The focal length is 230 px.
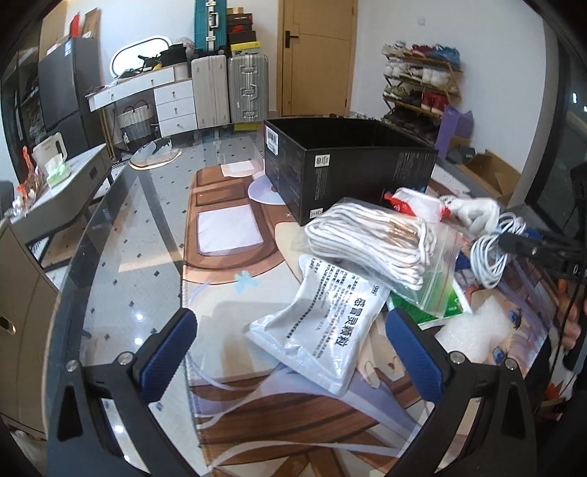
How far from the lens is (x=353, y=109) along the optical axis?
2.369 metres

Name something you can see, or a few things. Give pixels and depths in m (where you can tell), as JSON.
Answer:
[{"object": "white foil pouch", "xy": [323, 327], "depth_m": 0.130}, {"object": "open black box", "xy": [349, 173], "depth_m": 0.187}, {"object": "bagged white rope", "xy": [371, 246]}, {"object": "glass worktop", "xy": [121, 235]}]

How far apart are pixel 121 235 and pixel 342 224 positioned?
23.5 centimetres

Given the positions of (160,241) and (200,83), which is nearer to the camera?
(160,241)

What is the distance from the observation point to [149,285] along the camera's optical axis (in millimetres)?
158

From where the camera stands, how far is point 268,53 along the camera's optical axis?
5.637ft

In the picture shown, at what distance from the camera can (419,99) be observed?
4.212 ft

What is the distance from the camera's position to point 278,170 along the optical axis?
23.0cm

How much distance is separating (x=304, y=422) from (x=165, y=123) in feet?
7.127

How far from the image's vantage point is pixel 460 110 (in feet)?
3.650

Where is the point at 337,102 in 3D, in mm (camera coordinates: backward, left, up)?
(-2351, -558, 1750)

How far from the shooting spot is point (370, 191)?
0.696 feet

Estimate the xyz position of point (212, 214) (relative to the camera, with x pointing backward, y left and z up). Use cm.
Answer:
(-22.0, 8.2, 3.0)

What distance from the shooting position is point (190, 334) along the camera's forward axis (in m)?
0.094

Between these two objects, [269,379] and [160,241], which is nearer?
[269,379]

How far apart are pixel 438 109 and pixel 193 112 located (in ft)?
6.407

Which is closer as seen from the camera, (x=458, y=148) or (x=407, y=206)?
(x=407, y=206)

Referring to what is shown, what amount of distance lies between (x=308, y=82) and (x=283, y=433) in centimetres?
278.9
